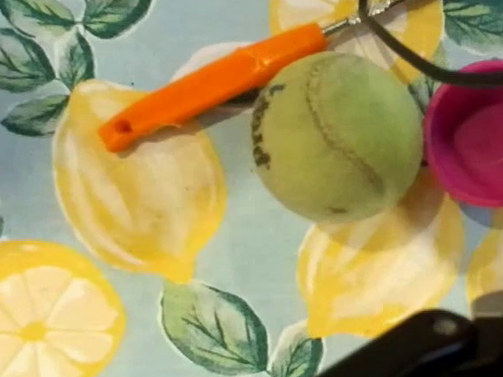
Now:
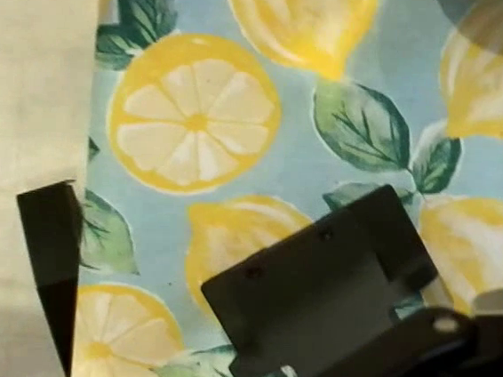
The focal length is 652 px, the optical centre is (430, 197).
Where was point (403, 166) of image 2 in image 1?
[261, 368]
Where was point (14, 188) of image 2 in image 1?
out of view
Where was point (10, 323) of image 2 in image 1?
out of view
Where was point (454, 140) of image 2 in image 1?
[315, 339]
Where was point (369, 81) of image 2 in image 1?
[220, 283]
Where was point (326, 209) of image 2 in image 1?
out of view
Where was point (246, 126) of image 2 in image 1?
[89, 334]
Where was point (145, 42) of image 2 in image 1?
out of view
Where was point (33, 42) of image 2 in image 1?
out of view
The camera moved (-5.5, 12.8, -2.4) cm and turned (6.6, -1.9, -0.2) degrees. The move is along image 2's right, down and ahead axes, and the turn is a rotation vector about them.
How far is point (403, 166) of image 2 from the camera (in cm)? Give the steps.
Match in image 1: (261, 368)
Lens distortion: small
Corrected for the turn = (261, 368) rotated by (-6.6, 1.9, 0.2) degrees = (277, 449)
Disparity in y = 449 - 166 = 283 px
Pixels from centre = 449 - 197 = 252 px
Depth = (focal length · move down - pixels from centre · move ahead) / disparity = (652 · 12.8 - 252 · (-2.4)) / 283 = (8345.6 - (-604.8)) / 283 = 8950.4 / 283 = 31.6 cm
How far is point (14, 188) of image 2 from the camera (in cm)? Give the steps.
Match in image 1: out of view, so can't triangulate
Depth ≈ 105.0 cm
